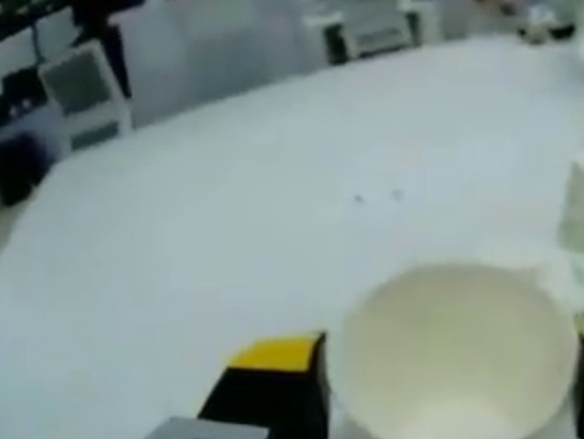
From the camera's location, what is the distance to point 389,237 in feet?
0.956

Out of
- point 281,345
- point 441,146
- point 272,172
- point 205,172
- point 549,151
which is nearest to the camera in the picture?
point 281,345

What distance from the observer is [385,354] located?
110 mm

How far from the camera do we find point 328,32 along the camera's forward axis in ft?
8.263

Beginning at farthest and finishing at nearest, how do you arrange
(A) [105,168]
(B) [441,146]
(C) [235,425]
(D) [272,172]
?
1. (A) [105,168]
2. (D) [272,172]
3. (B) [441,146]
4. (C) [235,425]

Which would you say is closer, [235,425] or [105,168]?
[235,425]

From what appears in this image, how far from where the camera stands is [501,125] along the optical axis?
1.345ft

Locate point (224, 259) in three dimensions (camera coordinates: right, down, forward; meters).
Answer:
(-0.058, 0.033, 0.327)

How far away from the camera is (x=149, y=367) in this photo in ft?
0.797

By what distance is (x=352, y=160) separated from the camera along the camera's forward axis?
423 millimetres

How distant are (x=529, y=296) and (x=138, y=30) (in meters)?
0.907

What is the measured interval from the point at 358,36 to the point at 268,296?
2597mm

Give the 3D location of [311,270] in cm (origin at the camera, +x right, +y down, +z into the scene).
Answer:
(1.3, 3.6, 28.5)

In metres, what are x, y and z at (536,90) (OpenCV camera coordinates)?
(0.361, -0.196, 0.490)

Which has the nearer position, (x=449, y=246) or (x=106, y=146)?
(x=449, y=246)

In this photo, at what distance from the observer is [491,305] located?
0.373ft

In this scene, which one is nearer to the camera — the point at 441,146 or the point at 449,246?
the point at 449,246

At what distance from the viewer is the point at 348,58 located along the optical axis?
2.550 metres

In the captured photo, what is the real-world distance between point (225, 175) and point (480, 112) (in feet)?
1.105

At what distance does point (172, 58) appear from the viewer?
2.667ft

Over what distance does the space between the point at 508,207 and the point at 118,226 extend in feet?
1.345

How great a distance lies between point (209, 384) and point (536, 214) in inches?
10.21

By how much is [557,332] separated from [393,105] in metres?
0.514
